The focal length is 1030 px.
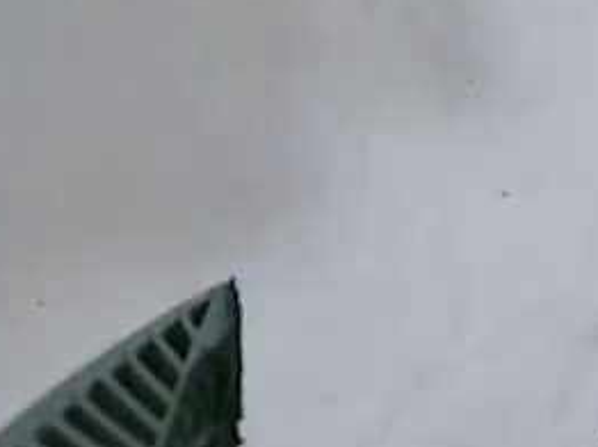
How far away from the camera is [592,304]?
0.162m

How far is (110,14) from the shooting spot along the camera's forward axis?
0.147 metres

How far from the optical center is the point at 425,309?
157mm

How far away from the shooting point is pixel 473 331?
159 mm

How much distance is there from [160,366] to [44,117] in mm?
49

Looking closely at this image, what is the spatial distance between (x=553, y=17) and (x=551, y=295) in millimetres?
43

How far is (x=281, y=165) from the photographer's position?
6.00 inches

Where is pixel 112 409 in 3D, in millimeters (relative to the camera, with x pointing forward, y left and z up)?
(107, 19, -19)

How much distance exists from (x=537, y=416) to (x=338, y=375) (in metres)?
0.032

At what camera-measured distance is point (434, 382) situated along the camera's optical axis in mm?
158

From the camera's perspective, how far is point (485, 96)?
15.8 cm

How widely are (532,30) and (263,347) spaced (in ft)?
0.209

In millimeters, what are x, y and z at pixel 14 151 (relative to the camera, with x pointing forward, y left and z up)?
(146, 40, 10)

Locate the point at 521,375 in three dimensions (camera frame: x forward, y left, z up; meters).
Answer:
(0.161, -0.034, -0.023)

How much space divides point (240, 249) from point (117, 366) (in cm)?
4.4

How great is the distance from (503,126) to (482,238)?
18 millimetres

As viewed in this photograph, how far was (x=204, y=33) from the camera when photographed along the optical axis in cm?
14.9

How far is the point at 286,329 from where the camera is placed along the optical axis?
0.505ft
